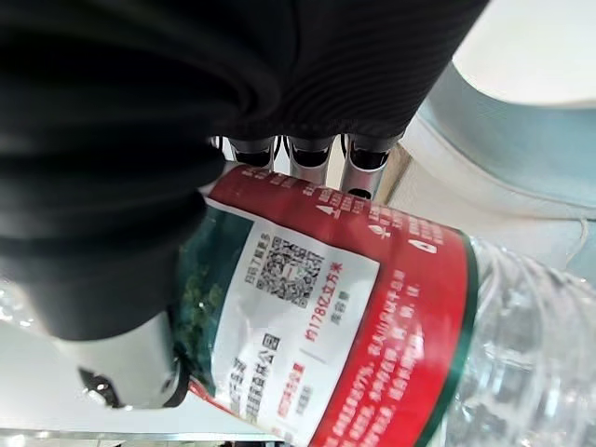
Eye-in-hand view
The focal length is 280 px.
How far does the spot at pixel (560, 357) lie from the point of view of this shot? 7.0 centimeters
Report the depth value at the spot at pixel (236, 232). 8.2 centimeters
need distance the spot at pixel (273, 111) to the spot at pixel (527, 269) 8.8 centimeters
Less than 6 centimeters from the camera: is that where the spot at pixel (527, 269) is? Write 1 for yes and 0 for no. 0
Work out how far the spot at pixel (470, 244) is from the camera's viewpoint. 8.6 centimeters
What distance is there between the spot at pixel (297, 145) and the spot at pixel (426, 327)? 8.8 centimeters
Report the depth value at the spot at pixel (273, 111). 6.7 centimeters
The spot at pixel (297, 145) and the spot at pixel (426, 327): which is further from the camera? the spot at pixel (297, 145)
